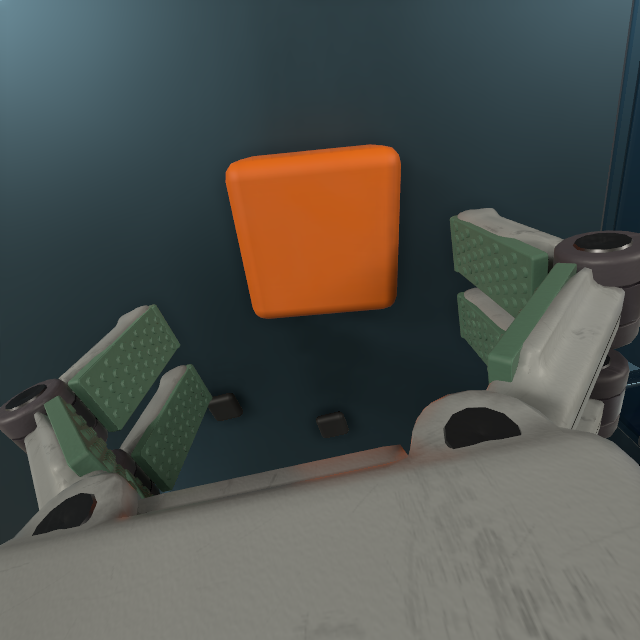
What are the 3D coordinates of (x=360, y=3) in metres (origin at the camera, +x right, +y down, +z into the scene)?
(0.014, -0.108, 0.109)

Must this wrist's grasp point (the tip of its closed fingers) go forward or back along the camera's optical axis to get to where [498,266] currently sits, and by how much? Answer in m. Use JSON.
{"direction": "back", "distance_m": 0.043}

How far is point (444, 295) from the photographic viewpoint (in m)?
0.16

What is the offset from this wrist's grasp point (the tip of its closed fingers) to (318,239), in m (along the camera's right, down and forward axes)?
(0.002, -0.028, -0.019)

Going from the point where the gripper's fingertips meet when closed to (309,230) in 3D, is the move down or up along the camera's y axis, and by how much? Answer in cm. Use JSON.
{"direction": "up", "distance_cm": 3.0}

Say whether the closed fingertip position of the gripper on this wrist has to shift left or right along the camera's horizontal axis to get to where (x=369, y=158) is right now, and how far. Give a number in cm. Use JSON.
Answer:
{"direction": "right", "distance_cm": 1.8}

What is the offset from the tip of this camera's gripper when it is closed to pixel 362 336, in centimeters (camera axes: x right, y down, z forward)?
(2.6, 0.9, 4.6)

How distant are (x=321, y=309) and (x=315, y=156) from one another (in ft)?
0.17

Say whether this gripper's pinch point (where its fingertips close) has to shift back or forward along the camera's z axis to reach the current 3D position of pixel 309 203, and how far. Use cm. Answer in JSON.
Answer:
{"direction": "back", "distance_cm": 2.5}

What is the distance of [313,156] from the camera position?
10.0 centimetres

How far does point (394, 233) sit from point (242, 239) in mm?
53

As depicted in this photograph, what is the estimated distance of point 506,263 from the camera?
8.1cm

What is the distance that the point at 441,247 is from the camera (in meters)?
0.15

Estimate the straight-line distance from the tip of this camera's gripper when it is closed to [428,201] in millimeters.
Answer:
73

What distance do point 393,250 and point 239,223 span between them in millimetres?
54

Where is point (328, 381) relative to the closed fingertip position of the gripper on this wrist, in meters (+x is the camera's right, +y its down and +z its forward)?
(0.007, 0.037, 0.061)

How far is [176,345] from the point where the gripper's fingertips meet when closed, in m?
0.06

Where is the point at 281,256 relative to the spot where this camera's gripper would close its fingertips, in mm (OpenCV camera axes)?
(-11, -22, -16)

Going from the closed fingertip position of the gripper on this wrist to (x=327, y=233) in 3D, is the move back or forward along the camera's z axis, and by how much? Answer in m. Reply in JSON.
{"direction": "back", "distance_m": 0.020}

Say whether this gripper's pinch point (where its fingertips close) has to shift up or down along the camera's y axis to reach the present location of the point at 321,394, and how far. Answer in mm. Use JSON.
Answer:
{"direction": "down", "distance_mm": 45}
